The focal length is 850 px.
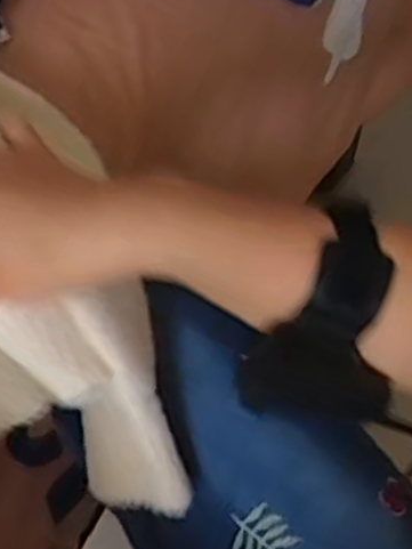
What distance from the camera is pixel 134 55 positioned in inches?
21.97

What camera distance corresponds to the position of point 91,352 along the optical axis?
426 mm

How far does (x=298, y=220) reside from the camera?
395mm

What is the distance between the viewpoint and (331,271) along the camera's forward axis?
0.396 m

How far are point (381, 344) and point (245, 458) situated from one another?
0.110m

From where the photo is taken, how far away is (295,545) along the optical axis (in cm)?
45.1

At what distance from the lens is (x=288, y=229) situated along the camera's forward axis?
0.390m

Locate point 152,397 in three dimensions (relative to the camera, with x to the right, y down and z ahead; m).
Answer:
(-0.028, 0.064, 0.442)

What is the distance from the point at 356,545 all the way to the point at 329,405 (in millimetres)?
84

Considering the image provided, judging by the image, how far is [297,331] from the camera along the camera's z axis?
0.404 meters

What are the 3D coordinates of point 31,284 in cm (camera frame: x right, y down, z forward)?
(-8.3, 0.5, 40.1)

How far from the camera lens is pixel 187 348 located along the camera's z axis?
1.575 ft

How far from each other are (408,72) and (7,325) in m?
1.312

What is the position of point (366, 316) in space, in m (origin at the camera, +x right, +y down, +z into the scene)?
(0.074, 0.020, 0.398)

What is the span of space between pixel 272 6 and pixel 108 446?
0.397 m

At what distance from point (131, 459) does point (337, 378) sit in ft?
0.389

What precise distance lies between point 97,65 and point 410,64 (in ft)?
3.692

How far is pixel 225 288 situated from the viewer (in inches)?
15.87
